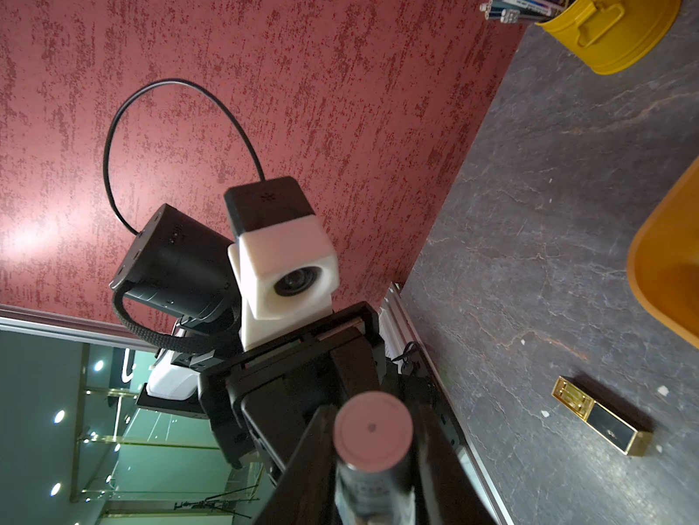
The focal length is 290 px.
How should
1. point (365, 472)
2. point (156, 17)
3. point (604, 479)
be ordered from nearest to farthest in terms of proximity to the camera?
point (365, 472) → point (604, 479) → point (156, 17)

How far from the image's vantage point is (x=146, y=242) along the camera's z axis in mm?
173

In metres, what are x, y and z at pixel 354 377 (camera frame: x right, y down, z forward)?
(0.003, 0.054, 0.149)

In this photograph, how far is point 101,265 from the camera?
2.170 feet

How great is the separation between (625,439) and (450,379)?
0.856 ft

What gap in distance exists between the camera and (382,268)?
30.05 inches

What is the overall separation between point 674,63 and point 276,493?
0.481 m

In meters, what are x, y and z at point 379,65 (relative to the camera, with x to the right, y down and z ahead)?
(0.062, -0.359, 0.567)

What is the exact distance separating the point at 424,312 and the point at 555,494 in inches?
13.38

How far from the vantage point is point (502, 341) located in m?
0.404

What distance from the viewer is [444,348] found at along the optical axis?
52.0 cm

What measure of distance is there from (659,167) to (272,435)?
406 millimetres

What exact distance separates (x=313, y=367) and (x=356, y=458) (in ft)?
0.269

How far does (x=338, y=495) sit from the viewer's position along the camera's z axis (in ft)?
0.266

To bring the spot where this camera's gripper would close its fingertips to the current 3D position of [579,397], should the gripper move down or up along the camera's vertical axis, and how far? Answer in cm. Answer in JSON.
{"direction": "down", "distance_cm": 7.5}

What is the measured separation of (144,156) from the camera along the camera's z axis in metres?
0.583

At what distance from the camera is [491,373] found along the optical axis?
0.409 meters

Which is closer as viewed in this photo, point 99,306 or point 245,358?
point 245,358

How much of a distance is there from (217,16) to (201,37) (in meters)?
0.043

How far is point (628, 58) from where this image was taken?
0.314 m

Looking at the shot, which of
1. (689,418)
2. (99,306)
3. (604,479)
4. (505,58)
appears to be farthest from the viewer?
(99,306)

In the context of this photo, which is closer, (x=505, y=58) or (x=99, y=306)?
(x=505, y=58)

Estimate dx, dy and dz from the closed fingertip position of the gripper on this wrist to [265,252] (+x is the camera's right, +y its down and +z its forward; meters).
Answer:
(-0.037, -0.052, 0.011)

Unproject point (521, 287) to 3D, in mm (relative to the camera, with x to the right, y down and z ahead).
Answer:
(242, 33, 395)

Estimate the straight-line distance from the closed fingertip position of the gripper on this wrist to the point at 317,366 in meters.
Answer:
0.066

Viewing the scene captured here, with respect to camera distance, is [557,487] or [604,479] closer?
[604,479]

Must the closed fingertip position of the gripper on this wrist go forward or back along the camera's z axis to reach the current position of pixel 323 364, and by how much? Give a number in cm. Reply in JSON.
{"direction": "forward", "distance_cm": 6.3}
